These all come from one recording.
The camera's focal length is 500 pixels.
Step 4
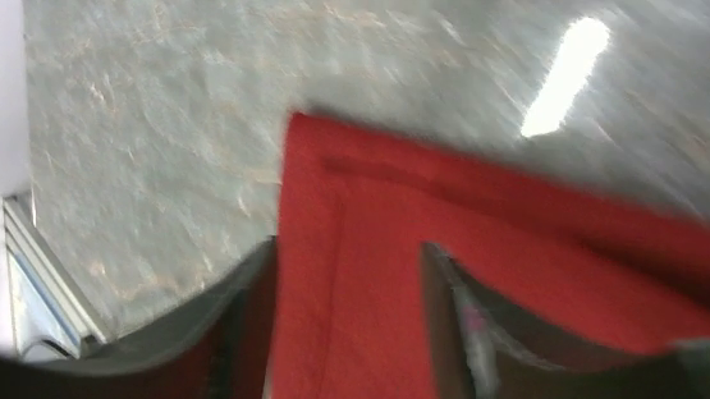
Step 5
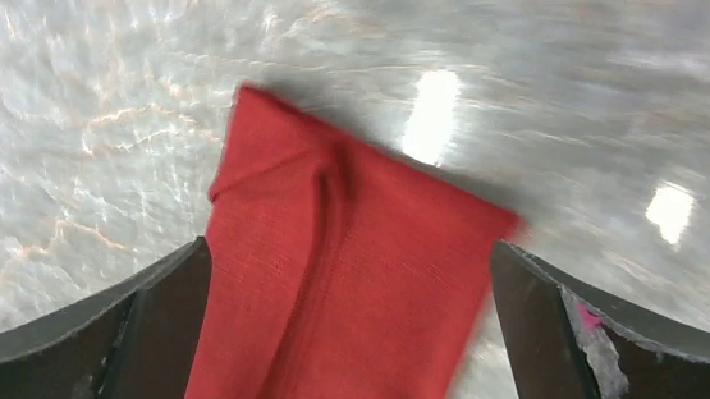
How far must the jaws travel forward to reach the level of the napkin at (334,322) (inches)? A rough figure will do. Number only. 2
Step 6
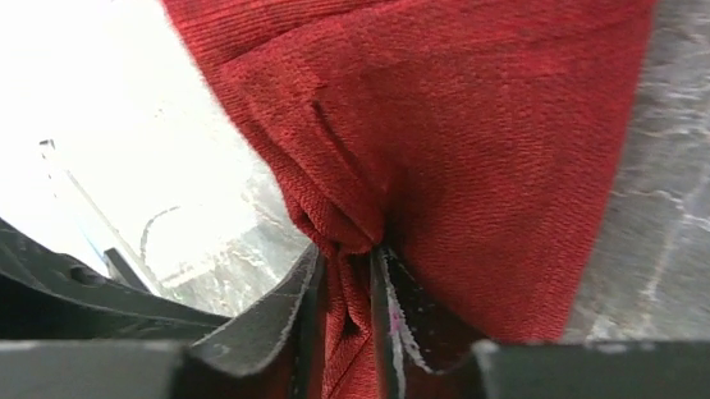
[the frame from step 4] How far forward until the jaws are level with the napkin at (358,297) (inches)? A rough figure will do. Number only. 1
